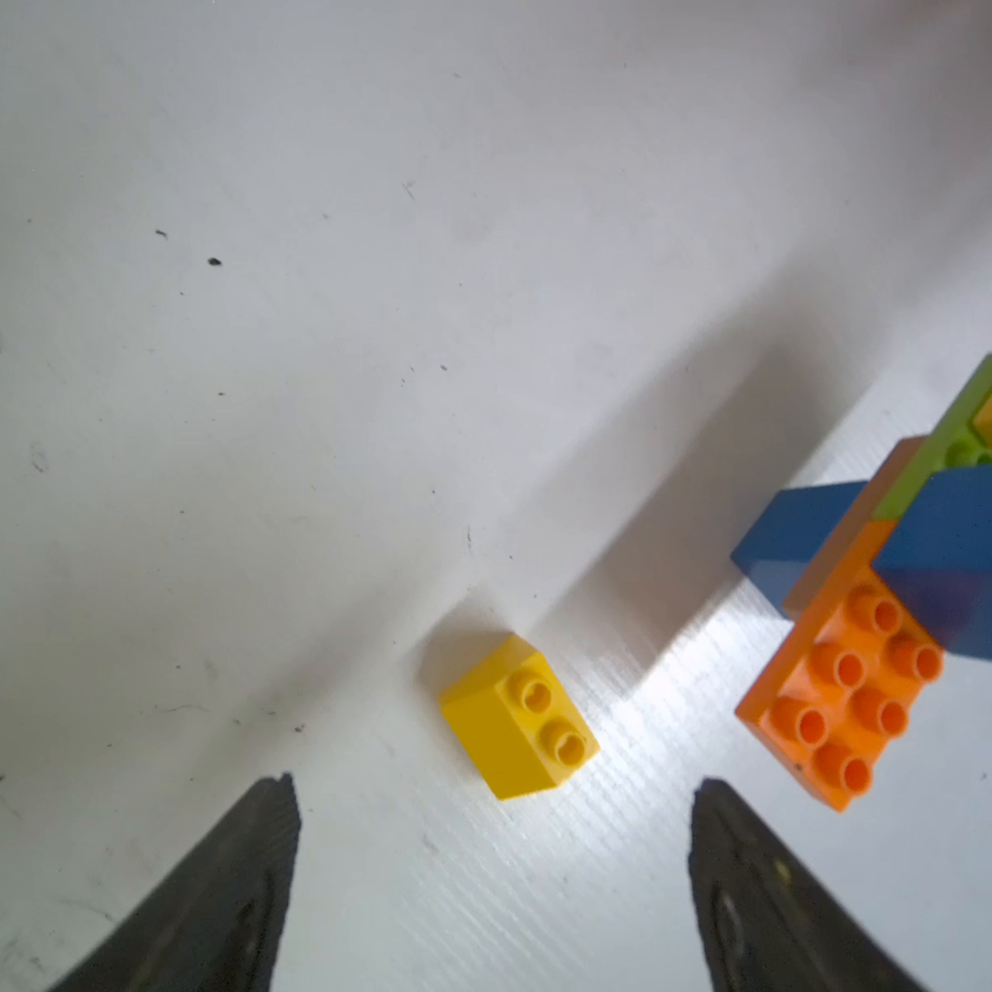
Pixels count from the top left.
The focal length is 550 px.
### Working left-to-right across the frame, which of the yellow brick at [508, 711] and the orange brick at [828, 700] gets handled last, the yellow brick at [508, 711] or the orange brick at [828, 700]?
The orange brick

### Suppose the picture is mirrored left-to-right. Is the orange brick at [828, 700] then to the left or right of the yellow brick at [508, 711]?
Left

